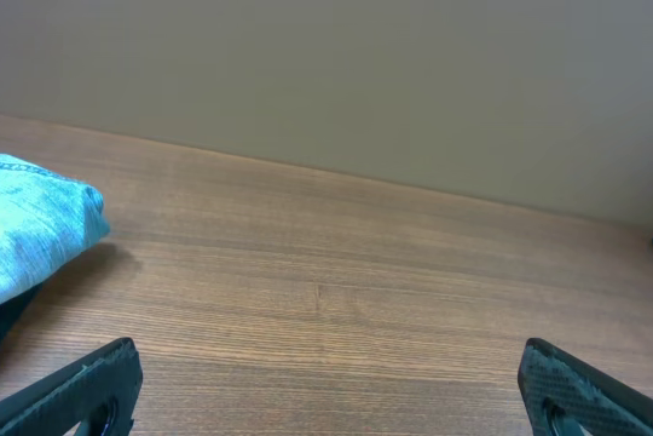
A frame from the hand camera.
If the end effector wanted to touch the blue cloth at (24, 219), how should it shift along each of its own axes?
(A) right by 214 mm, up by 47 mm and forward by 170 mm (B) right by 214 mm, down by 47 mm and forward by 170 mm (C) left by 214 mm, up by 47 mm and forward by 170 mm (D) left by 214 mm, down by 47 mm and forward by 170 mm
D

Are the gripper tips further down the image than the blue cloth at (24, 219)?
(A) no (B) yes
B

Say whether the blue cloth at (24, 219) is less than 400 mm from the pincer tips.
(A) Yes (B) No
A

